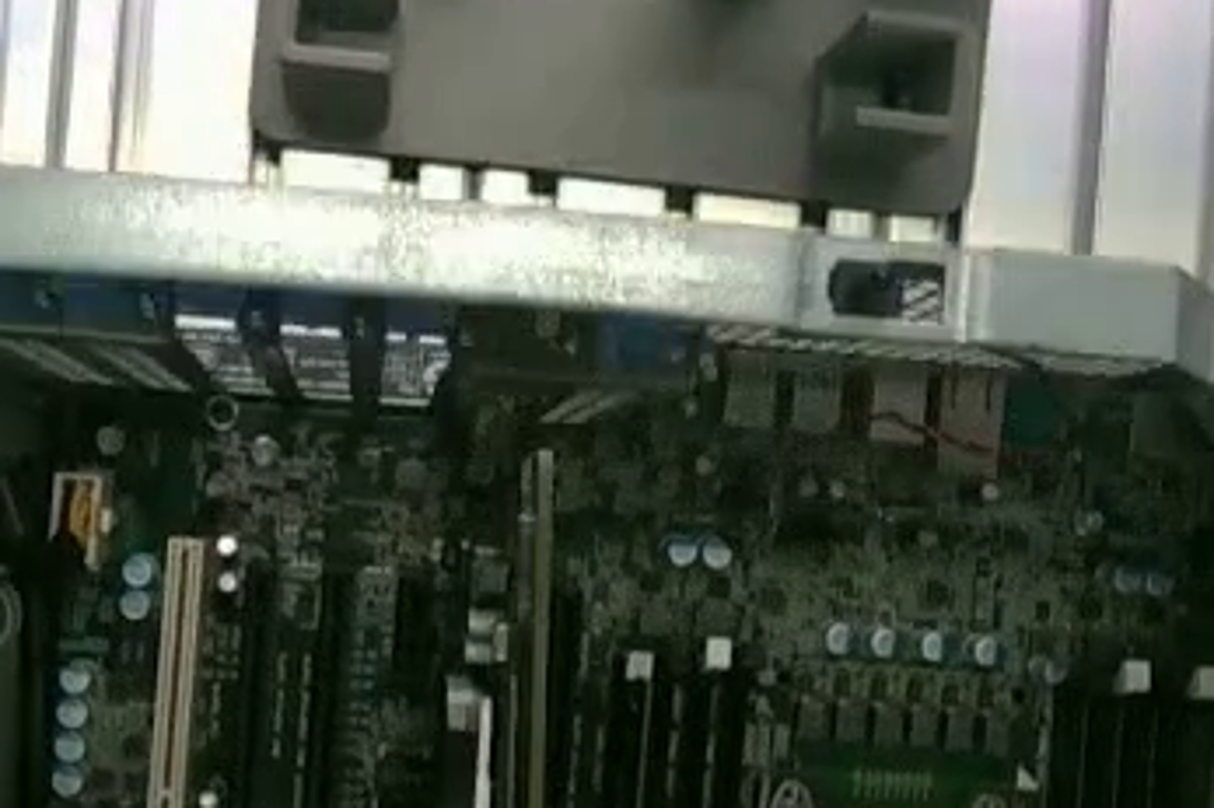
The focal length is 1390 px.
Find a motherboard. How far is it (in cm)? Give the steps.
Location: (624, 711)
Endpoints: (50, 783), (1061, 768)
Size in the image = √((1061 − 50)² + (783 − 768)²) = 1011 px
Physical size ≈ 27.7 cm
Distance from the camera = focal length × physical size / size in the image = 1390 × 27.7 / 1011 = 38.1 cm
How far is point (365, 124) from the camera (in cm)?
38.9
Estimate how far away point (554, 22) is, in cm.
39.0
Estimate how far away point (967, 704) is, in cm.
38.3
